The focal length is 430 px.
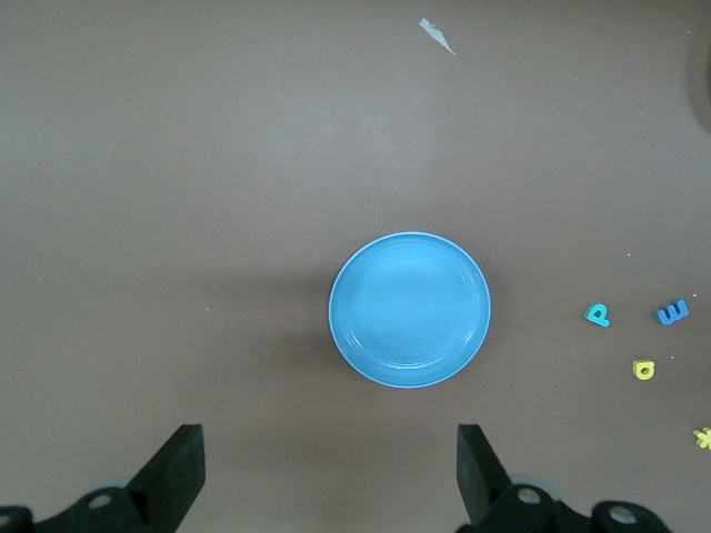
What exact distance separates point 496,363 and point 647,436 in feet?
0.800

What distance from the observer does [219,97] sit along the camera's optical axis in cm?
49.8

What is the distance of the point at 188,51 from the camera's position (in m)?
0.489

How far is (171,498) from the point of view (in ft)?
0.407

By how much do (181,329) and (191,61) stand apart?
0.321 m

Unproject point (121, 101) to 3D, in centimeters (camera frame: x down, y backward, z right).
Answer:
(-19.7, -49.6, -27.6)

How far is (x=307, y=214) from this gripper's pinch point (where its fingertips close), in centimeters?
38.6

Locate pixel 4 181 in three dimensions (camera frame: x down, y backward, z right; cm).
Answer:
(-10.7, -50.7, -42.0)

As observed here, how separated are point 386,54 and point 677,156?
14.82 inches

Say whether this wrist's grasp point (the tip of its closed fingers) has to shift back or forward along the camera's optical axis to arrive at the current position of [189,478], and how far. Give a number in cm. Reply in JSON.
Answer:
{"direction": "back", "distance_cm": 2.7}

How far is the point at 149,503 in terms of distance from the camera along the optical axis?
114 millimetres

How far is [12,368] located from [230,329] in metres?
0.284

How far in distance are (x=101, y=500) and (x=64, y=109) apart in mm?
541

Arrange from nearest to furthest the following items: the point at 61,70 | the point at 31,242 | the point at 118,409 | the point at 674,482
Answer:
1. the point at 61,70
2. the point at 31,242
3. the point at 118,409
4. the point at 674,482

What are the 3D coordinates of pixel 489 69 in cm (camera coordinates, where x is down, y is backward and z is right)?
(-23.7, -50.1, 15.3)

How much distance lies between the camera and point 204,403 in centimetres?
56.1

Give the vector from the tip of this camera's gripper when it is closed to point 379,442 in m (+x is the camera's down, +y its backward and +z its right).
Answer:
(0.168, -0.412, 0.038)

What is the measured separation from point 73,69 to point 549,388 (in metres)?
0.702

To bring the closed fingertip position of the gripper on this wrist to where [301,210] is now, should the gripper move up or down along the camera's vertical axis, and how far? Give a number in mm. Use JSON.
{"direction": "up", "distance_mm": 136}

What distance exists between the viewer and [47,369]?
0.547 meters

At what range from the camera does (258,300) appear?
0.540 meters

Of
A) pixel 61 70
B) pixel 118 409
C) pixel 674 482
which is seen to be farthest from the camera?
pixel 674 482

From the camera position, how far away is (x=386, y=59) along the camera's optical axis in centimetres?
49.6

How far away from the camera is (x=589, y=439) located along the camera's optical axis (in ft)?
1.921

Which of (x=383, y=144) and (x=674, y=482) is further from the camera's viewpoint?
(x=674, y=482)

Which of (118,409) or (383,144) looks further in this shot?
(118,409)

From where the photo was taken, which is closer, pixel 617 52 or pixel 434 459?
pixel 617 52
